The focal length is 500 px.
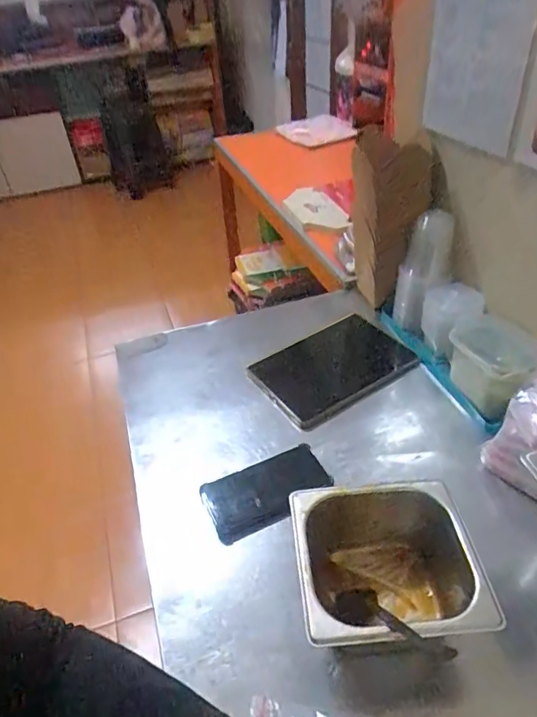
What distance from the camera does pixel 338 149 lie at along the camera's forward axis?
1.857m

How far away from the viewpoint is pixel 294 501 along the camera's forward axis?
1.786 feet

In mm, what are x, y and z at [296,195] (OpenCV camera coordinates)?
(77, -448, 1362)

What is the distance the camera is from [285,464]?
2.263 feet

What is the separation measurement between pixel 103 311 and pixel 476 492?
237.5cm

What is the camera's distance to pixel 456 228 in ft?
2.643

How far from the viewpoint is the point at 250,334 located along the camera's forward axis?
0.929m

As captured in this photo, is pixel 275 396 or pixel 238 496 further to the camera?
pixel 275 396

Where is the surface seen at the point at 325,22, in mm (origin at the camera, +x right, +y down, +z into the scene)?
(245, -1455, 2150)

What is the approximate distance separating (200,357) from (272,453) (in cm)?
25.5

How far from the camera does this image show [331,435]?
73.6 centimetres

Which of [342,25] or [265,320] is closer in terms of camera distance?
[265,320]

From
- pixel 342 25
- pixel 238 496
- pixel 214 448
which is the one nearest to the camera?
pixel 238 496

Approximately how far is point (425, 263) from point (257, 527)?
521mm

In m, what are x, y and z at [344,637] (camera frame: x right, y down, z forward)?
(0.066, 0.243, 0.433)

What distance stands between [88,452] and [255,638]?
1.283 feet

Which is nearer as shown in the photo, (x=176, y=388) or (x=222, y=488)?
(x=222, y=488)

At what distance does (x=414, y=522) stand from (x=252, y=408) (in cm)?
30.5

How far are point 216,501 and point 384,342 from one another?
411 mm

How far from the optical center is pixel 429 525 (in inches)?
22.36

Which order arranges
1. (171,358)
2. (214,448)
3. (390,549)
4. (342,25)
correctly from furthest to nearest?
1. (342,25)
2. (171,358)
3. (214,448)
4. (390,549)

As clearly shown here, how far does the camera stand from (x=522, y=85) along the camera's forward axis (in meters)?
0.629

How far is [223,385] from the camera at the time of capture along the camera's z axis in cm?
82.5
